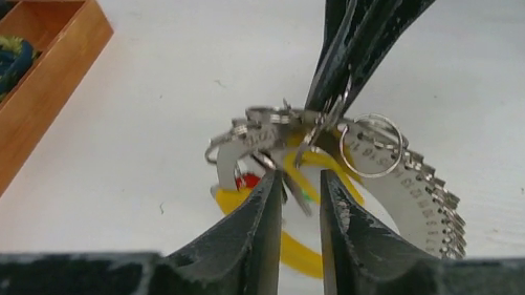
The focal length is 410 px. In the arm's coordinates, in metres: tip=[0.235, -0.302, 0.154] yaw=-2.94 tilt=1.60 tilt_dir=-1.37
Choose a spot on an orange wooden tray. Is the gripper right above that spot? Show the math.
Orange wooden tray: pixel (70, 30)
Where the gripper would land: (302, 186)
Error right in the picture ≈ -0.244 m
Error up in the picture ≈ 0.251 m
Picture right, in the arm's axes = (cos(yaw), sin(yaw)) = (cos(-2.94), sin(-2.94)) = (-0.980, -0.200)
Picture up, in the arm's axes = (-sin(yaw), cos(yaw)) = (0.200, -0.980)
Move = error right × picture right + error up × picture up = -0.244 × (-0.980, -0.200) + 0.251 × (0.200, -0.980) = (0.289, -0.197) m
Goal = tip + move = (0.235, -0.302) + (0.289, -0.197) = (0.524, -0.499) m
Length of the move = √(0.289² + (-0.197)²) = 0.350 m
Lined up (within 0.02 m)? 0.350 ≥ 0.02, so no
